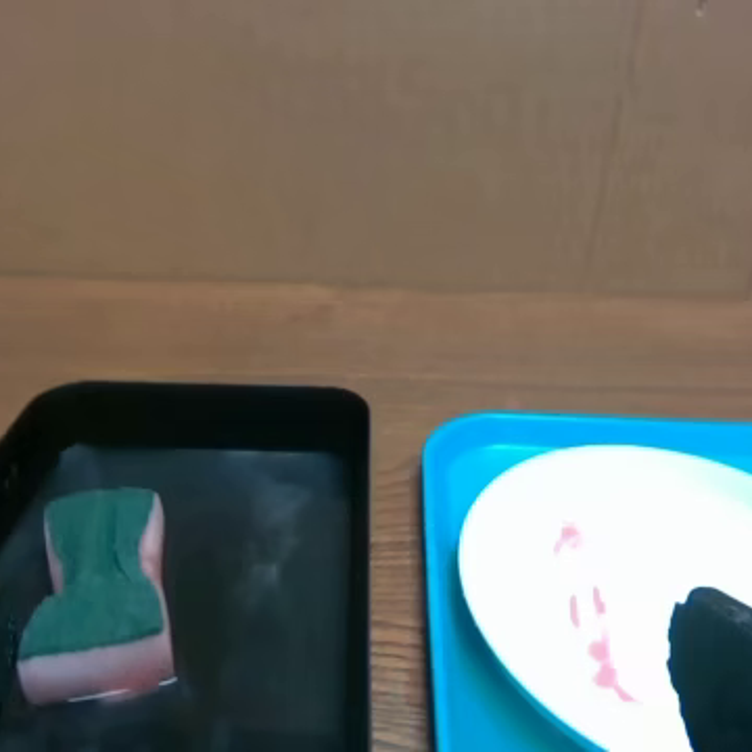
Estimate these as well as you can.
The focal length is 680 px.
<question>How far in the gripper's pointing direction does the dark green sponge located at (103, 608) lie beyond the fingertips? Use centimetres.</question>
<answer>About 12.6 centimetres, forward only.</answer>
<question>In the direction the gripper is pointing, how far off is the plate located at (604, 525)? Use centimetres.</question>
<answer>It's 20.5 centimetres.</answer>
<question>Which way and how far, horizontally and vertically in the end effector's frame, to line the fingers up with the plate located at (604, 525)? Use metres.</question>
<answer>To center the plate located at (604, 525) on the tool axis, the gripper moves 0.132 metres right and 0.146 metres down.</answer>
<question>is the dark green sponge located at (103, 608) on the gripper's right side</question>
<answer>nope</answer>
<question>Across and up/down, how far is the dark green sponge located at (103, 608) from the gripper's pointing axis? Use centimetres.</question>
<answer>The alignment correction needed for the dark green sponge located at (103, 608) in the tool frame is 9.4 centimetres left and 12.5 centimetres down.</answer>
